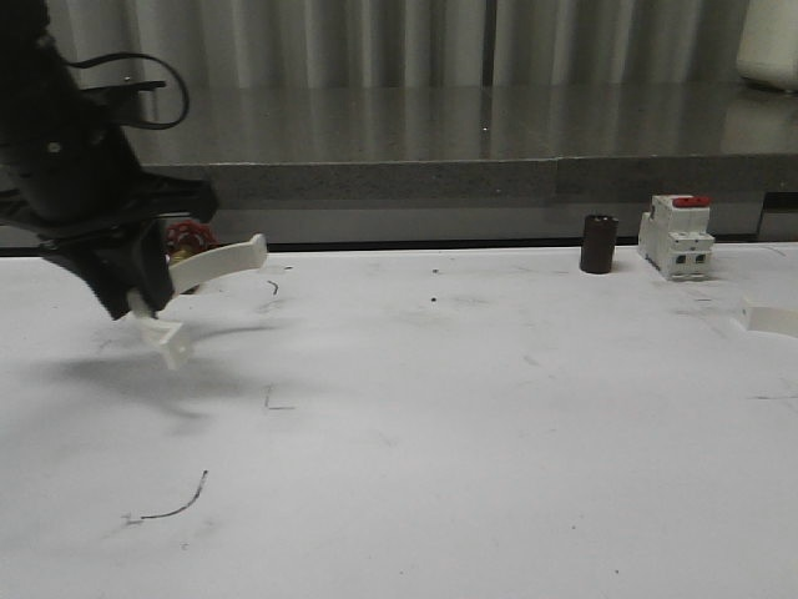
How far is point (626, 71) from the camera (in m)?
1.228
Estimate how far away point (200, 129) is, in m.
1.270
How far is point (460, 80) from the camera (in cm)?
121.4
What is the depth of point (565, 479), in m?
0.340
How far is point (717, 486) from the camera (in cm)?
33.3
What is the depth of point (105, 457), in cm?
36.0
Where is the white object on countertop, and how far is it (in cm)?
(768, 53), 101.3 cm
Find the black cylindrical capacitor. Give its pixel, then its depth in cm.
(601, 236), 57.3 cm
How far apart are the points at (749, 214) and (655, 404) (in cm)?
36.8
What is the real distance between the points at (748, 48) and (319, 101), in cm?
78.1
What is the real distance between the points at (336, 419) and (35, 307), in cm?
33.0
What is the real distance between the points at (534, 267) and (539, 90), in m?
0.792
